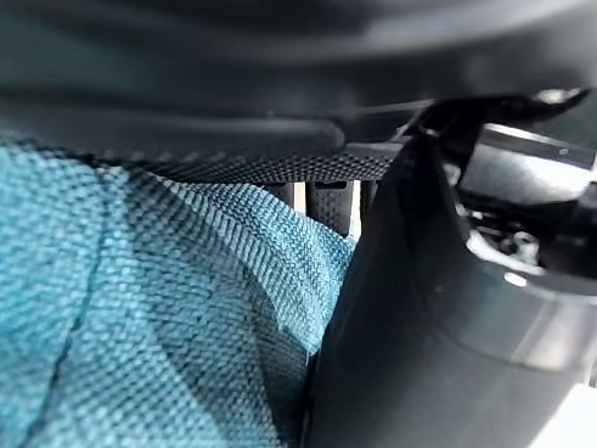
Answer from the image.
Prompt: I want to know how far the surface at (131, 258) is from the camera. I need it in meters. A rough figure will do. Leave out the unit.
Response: 0.06

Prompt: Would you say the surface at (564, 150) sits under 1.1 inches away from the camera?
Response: No.

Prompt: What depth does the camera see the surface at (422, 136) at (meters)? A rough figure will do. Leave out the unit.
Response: 0.07

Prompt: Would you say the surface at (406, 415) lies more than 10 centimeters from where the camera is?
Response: No.

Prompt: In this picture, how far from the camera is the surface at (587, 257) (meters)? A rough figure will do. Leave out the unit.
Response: 0.06

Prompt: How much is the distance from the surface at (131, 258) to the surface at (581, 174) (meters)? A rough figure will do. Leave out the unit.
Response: 0.08

